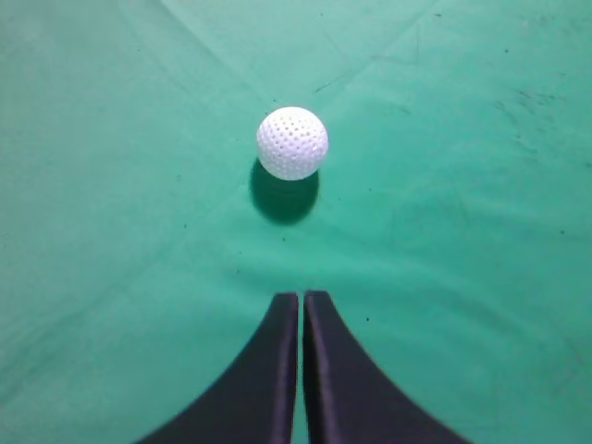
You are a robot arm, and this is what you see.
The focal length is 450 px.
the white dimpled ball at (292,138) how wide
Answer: Maybe 0.037m.
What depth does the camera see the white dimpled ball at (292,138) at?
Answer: About 0.231m from the camera.
